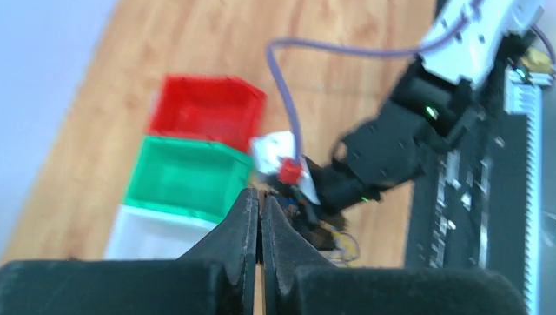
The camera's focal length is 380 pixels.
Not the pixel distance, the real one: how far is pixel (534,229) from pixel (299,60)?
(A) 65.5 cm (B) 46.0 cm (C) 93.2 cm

(B)

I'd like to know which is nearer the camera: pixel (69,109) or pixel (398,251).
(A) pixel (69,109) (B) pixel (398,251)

(B)

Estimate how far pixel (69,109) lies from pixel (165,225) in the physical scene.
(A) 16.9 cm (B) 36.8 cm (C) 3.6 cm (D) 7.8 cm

(B)

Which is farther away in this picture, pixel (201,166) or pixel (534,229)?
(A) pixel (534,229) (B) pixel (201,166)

(B)

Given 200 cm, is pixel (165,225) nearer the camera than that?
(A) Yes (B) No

(A)

